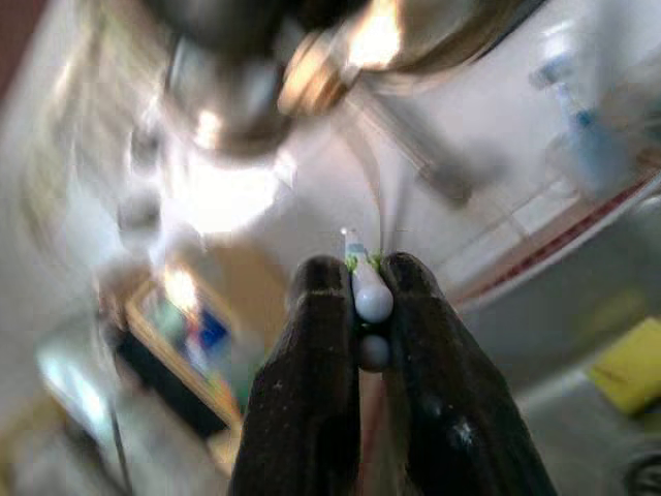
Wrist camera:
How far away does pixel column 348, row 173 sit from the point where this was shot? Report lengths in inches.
Pixel column 348, row 173 sits about 23.2 inches away.

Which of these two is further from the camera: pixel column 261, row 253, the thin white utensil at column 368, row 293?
Pixel column 261, row 253 sits farther back.

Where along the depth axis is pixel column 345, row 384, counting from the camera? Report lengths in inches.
Approximately 2.4 inches.

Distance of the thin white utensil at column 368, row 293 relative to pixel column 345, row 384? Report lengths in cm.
I get 2.3 centimeters.

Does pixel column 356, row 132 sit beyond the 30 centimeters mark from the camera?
Yep.

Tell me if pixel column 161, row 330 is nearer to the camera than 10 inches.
Nope.

